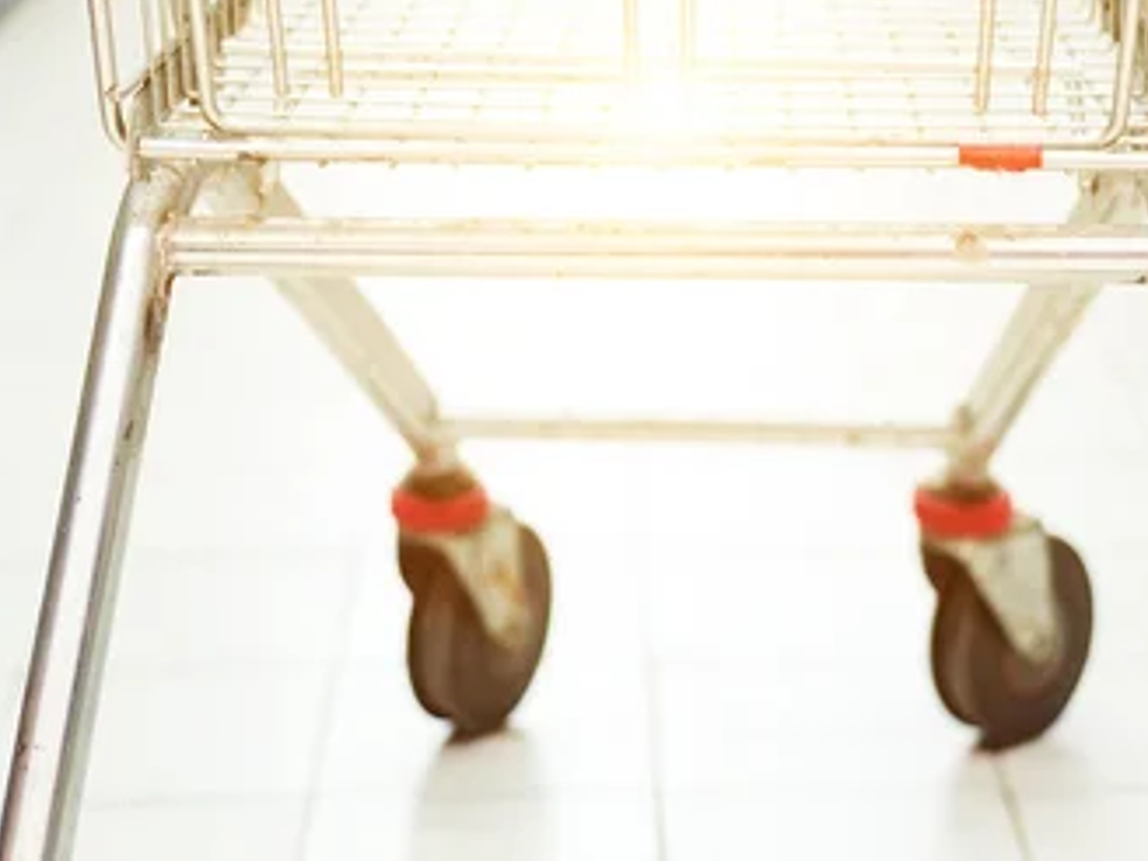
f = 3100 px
**distance from camera to the metal leg of cart at (432, 502)?**
1.6 m

**The surface at (593, 477) or the metal bar at (614, 155): which one is nearer the camera?**
the metal bar at (614, 155)

**distance the metal leg of cart at (432, 502) and the metal bar at (614, 155)**
0.4 m

**In this picture, how far from the camera is the surface at (957, 631)?**
1.6 m

